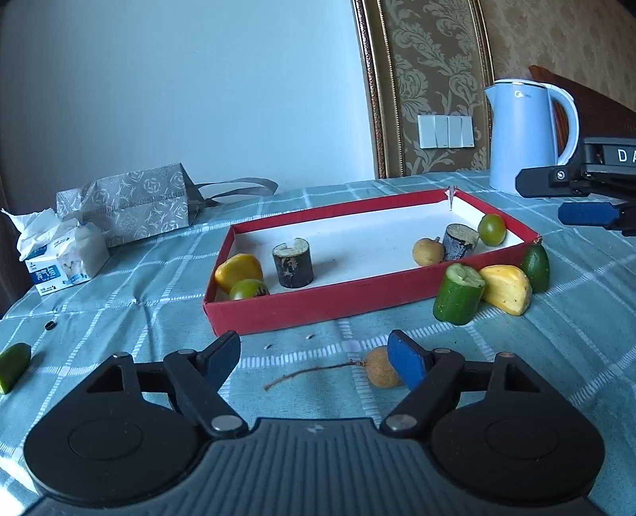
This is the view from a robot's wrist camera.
distance from the surface at (421, 299) to the surface at (174, 105)?
A) 30.2 inches B) 14.2 inches C) 64.3 inches
A) 30.2 inches
Distance of the surface at (82, 335) from the lens?
A) 4.4 inches B) 2.1 inches C) 20.5 inches D) 9.5 inches
D) 9.5 inches
Compared with the surface at (294, 300), is the surface at (405, 104) farther from the camera?
A) Yes B) No
A) Yes
Please report the distance between the lens and the surface at (263, 98).
A) 26.5 inches B) 14.0 inches C) 50.0 inches D) 94.6 inches
A) 26.5 inches
Can you tell if the surface at (174, 105) is closer to the camera than the surface at (275, 382)?
A) Yes B) No
B) No
Can you tell how far the surface at (421, 299) is from the camera?
A) 5.1 inches B) 9.2 inches
B) 9.2 inches
Between the surface at (263, 98) and the surface at (405, 104), what's the distance?
A) 26.7 inches B) 7.6 inches C) 49.8 inches D) 14.3 inches
D) 14.3 inches
